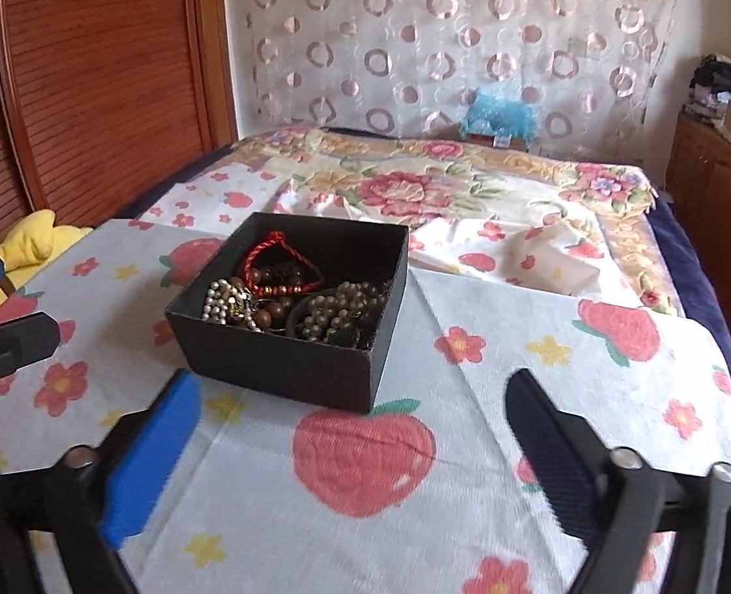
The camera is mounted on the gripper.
Input: Which is more close to camera, point (628, 12) or point (258, 289)?
Output: Point (258, 289)
Input: At what distance from the camera does point (312, 579) appear?
Output: 6.1 inches
Input: Does point (304, 85) lie beyond 35 inches of the camera? (yes/no)
Output: Yes
Input: What's farther from the viewpoint: point (387, 86) or point (484, 177)?
Output: Point (387, 86)
Input: how far between point (304, 85) and point (258, 289)
Output: 80.1 inches
Input: How far is point (279, 100) from me, looking through this camera?
Output: 80.3 inches
